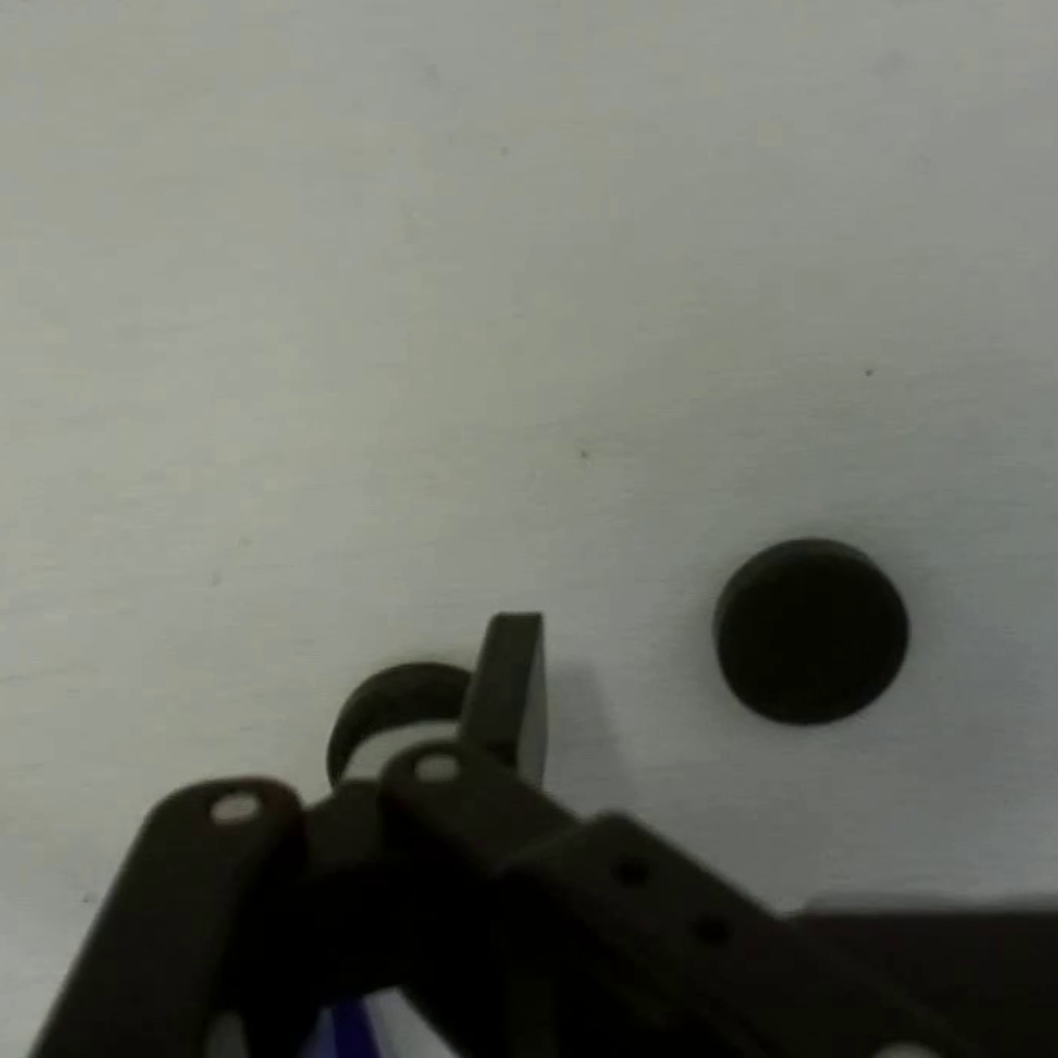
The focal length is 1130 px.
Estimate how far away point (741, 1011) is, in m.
0.076
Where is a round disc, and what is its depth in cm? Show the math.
Location: (810, 635)
Edge pixels: (717, 662), (903, 600)
Size in pixels = sqrt((903 - 717)**2 + (662 - 600)**2) = 196 px
True size ~ 3.1 cm
Depth = focal length * true size / size in pixels = 1130 * 3.1 / 196 = 17.9 cm
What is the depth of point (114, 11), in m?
0.149
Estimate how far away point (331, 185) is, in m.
0.158
